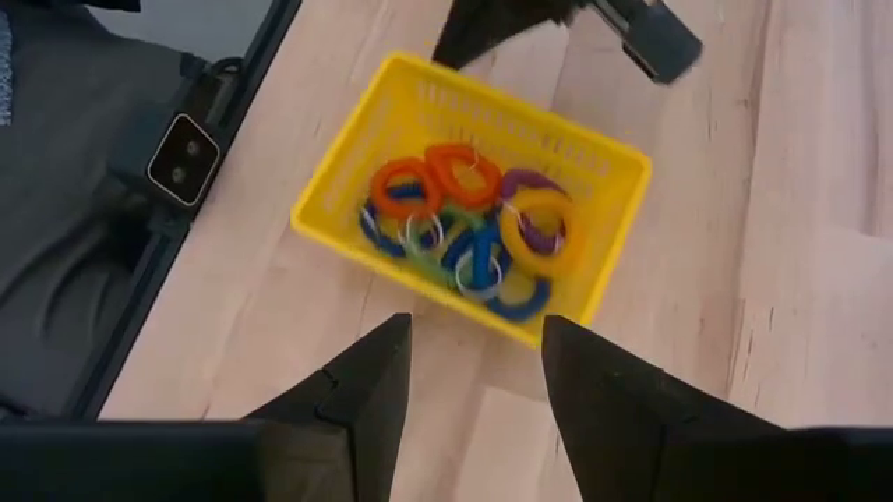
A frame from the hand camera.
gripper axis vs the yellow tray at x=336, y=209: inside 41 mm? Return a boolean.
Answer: False
